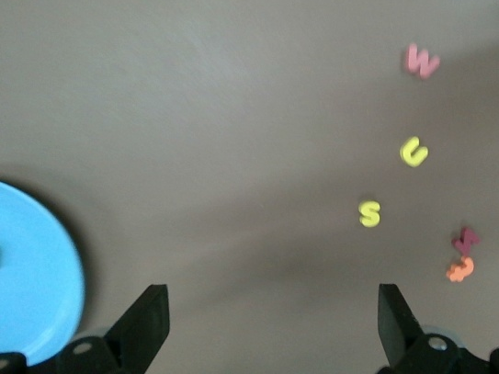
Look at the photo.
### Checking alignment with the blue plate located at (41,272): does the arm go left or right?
With the gripper as reference, the blue plate located at (41,272) sits to the left.

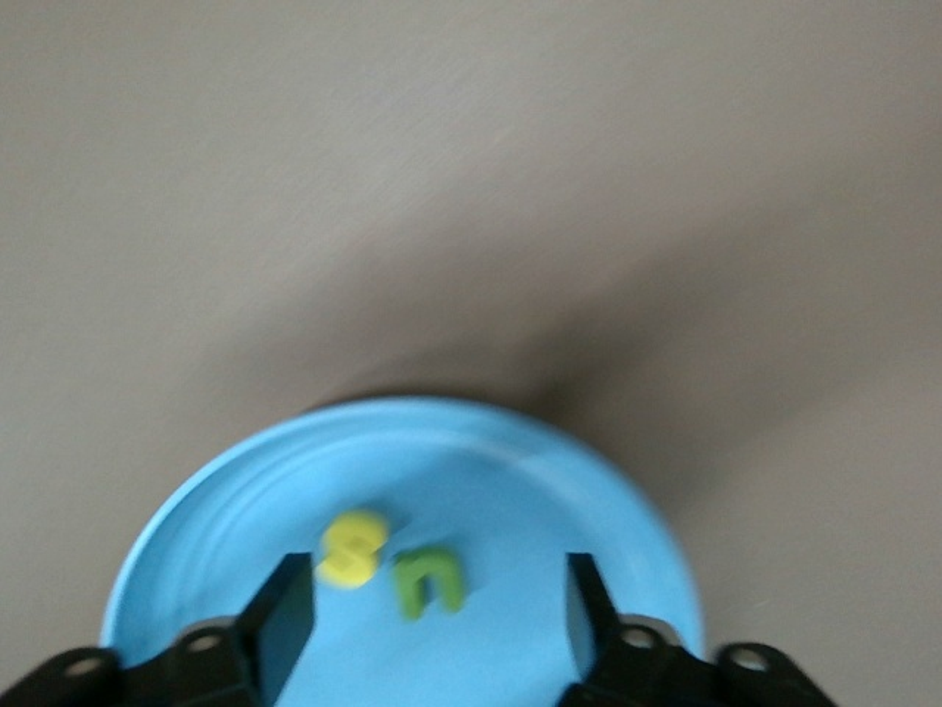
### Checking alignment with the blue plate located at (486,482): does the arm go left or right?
With the gripper as reference, the blue plate located at (486,482) sits to the right.

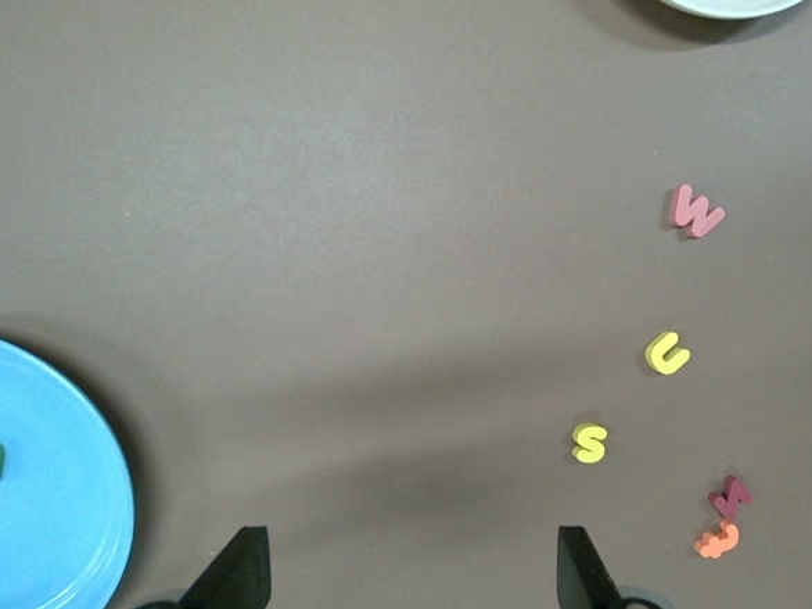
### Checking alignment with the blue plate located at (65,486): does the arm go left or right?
With the gripper as reference, the blue plate located at (65,486) sits to the left.

